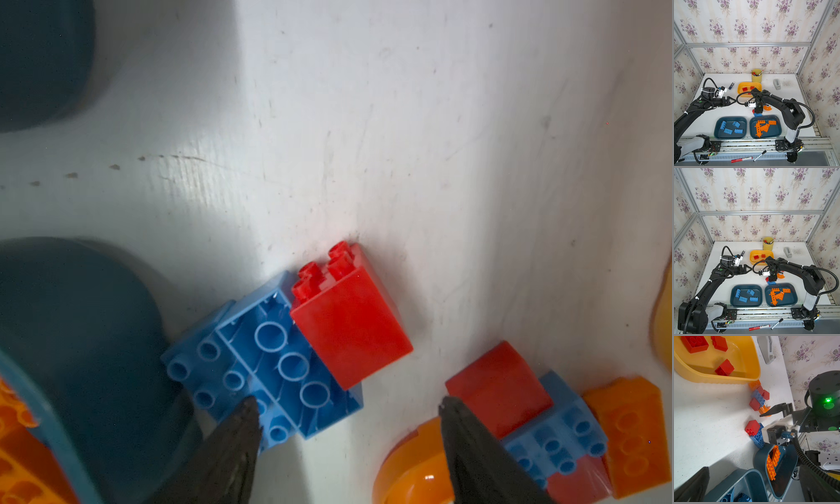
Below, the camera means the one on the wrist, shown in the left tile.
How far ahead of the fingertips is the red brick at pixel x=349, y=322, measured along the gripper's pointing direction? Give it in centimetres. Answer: 2.1
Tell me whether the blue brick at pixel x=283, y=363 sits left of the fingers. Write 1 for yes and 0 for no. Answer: 1
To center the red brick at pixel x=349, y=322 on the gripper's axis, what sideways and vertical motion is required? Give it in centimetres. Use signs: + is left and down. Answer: [-0.2, -1.7]
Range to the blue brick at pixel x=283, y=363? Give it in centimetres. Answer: 12.1
